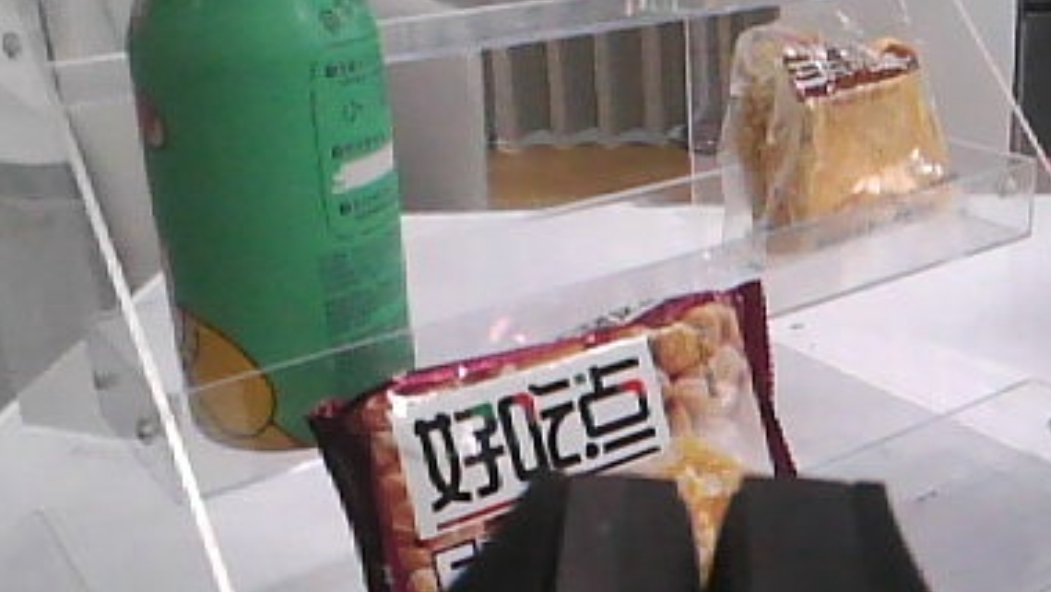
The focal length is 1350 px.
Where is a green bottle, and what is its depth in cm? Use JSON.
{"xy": [255, 48], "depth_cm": 34.7}
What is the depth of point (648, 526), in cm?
10.8
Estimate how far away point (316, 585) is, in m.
0.50
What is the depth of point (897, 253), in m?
0.51
